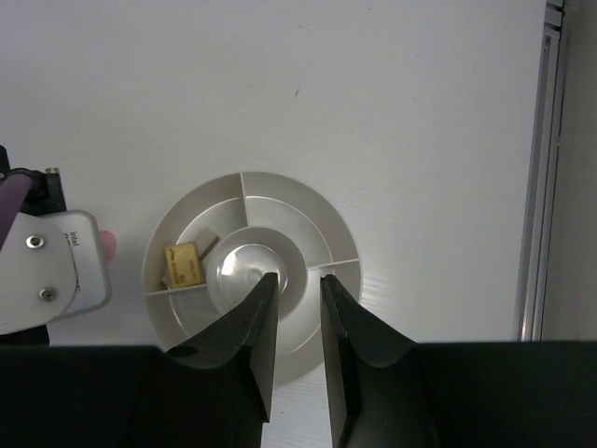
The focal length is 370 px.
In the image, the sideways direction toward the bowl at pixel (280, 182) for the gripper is left.
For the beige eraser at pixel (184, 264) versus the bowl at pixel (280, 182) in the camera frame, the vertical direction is down.
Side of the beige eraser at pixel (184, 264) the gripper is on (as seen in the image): right
